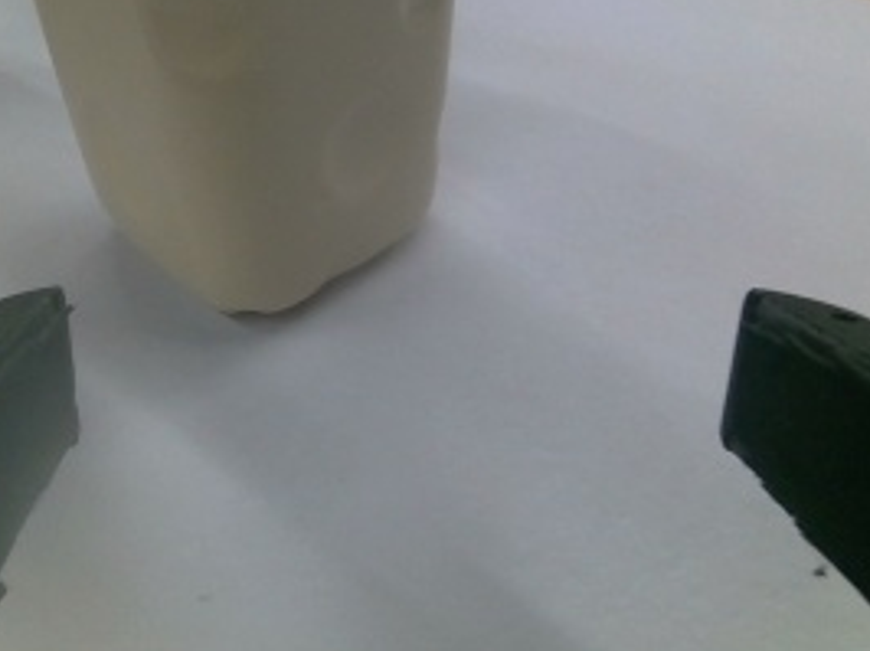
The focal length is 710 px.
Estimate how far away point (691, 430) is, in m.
0.16
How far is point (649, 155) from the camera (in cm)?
24.1
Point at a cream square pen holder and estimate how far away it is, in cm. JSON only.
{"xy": [253, 57], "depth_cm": 13.3}
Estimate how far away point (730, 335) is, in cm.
18.0
